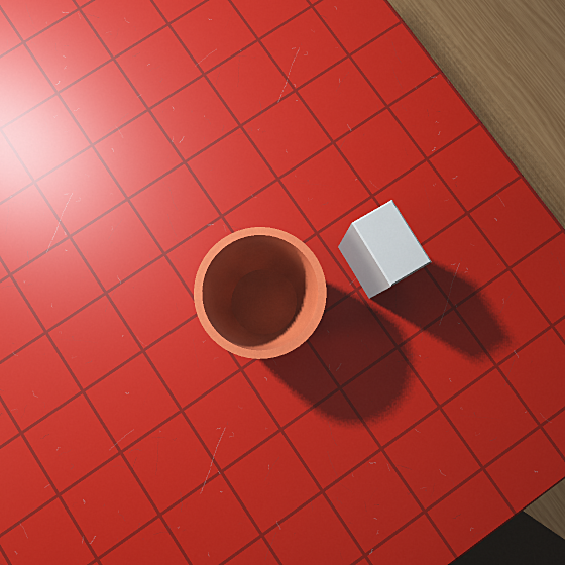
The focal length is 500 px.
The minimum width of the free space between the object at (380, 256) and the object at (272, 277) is 2.3cm.
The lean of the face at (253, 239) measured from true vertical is 3 degrees.
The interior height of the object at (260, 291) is 5.2cm.
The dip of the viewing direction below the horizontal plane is 83 degrees.
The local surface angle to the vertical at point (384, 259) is 89 degrees.
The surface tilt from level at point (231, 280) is 71 degrees.
